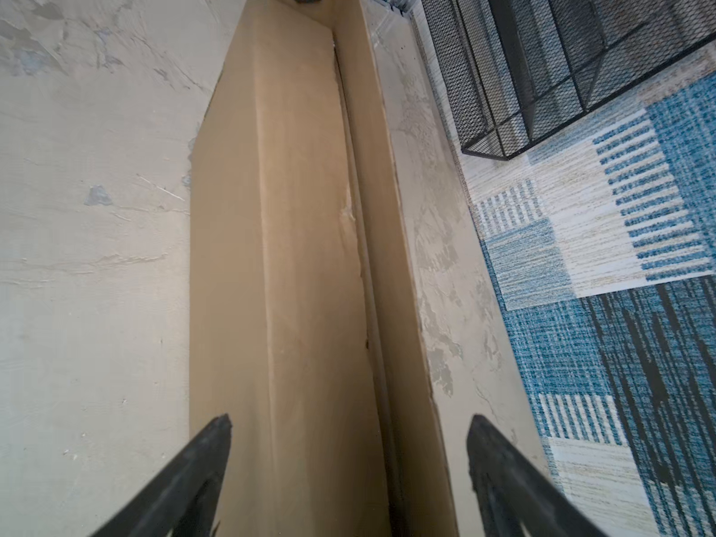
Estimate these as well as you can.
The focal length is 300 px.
1. Operator question: is the cardboard at column 279, row 370 to the gripper's left in this view? (yes/no)
yes
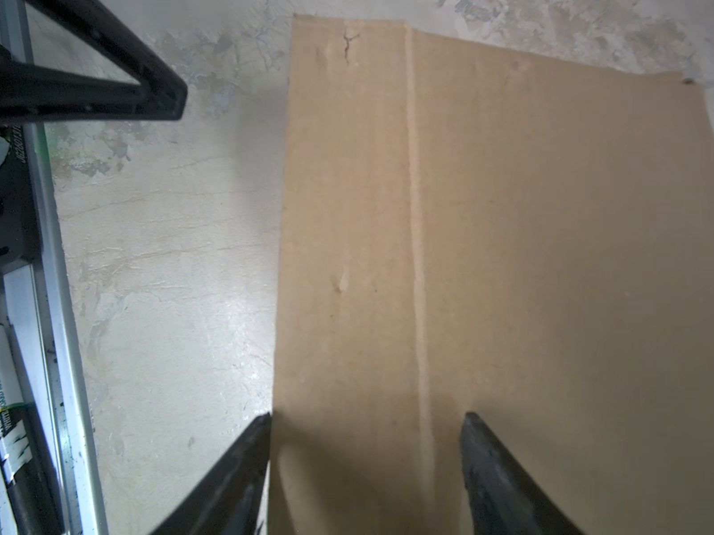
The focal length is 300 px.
2. Operator question: is the cardboard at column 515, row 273 to the gripper's left in this view? (yes/no)
no
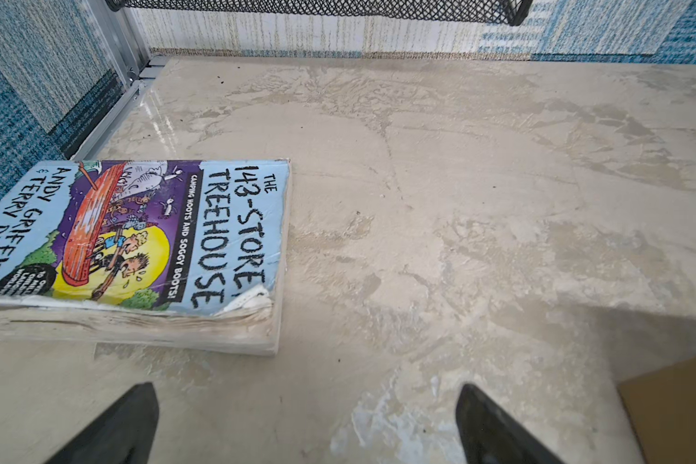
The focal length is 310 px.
3. Operator question: is the book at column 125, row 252 to the gripper's left in this view? (yes/no)
yes
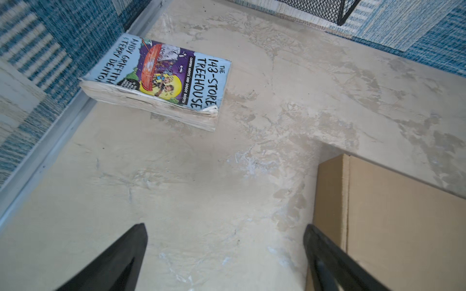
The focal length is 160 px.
4. Operator question: is the book to the gripper's left in this view? (yes/no)
yes
